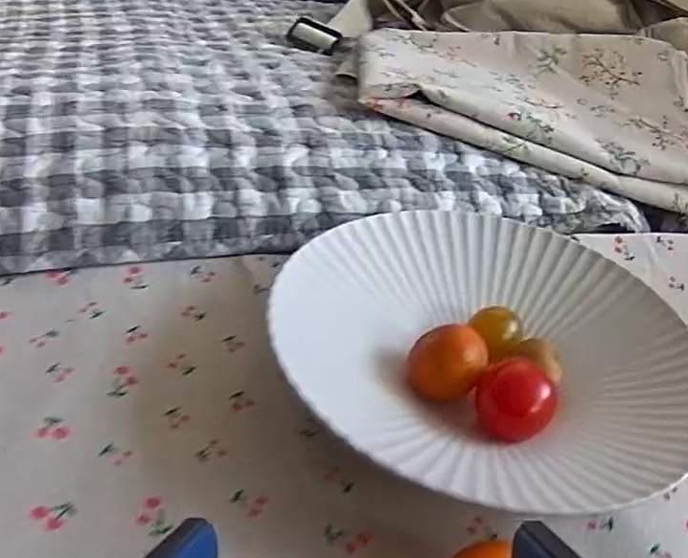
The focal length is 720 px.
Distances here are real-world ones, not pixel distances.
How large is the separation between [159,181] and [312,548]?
0.237m

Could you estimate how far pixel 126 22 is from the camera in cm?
65.6

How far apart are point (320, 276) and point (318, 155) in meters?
0.118

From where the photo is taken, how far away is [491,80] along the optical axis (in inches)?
22.67

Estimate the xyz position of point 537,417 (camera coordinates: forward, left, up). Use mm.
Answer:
(301, -85, -60)

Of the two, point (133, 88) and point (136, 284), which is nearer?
point (136, 284)

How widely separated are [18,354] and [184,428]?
0.100 metres

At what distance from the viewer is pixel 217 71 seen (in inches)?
20.46

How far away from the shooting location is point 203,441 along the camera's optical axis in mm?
296

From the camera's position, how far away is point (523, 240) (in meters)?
0.403

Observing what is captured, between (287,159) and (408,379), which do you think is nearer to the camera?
(408,379)

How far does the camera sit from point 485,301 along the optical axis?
1.261 feet

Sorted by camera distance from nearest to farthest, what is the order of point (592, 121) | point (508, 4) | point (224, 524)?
point (224, 524) → point (592, 121) → point (508, 4)

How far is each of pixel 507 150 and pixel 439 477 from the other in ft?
0.960

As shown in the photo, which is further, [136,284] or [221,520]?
[136,284]

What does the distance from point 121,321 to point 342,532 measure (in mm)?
165

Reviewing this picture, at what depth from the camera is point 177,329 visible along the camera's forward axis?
1.165ft

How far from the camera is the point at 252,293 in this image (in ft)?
1.269

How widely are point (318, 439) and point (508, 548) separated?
0.105 metres

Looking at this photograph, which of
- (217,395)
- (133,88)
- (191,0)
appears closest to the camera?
(217,395)

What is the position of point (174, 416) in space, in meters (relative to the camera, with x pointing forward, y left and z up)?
(0.307, 0.075, -0.060)

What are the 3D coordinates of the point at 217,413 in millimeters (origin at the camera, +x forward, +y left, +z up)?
(312, 56, -59)

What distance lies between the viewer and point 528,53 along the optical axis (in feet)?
2.043
